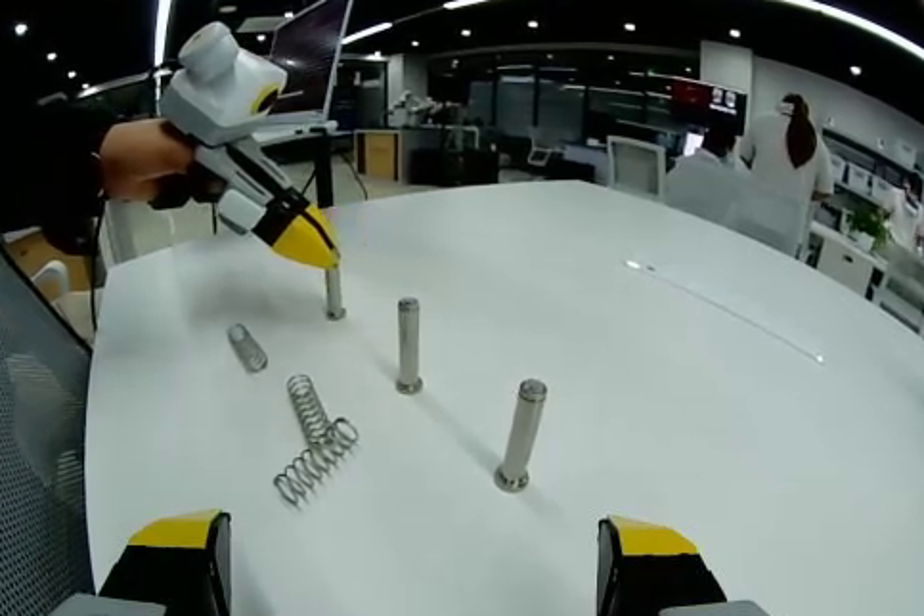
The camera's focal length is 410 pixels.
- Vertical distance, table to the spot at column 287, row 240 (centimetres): 8
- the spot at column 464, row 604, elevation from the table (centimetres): 0
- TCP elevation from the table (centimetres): 4
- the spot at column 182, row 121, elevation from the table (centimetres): 17
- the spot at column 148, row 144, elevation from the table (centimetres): 16
